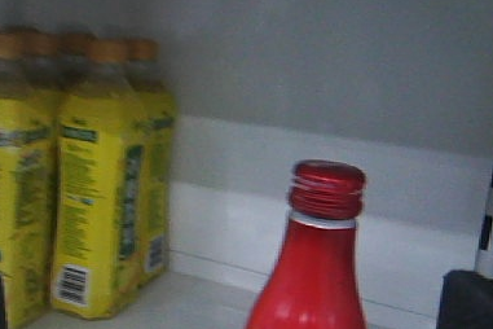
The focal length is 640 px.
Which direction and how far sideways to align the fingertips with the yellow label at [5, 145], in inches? It's 5.6 in to the left.
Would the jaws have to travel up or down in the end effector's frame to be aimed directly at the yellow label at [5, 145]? It's down in the gripper's frame.
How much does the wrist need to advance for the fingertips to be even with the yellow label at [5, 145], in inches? 12.1 in in the pointing direction.
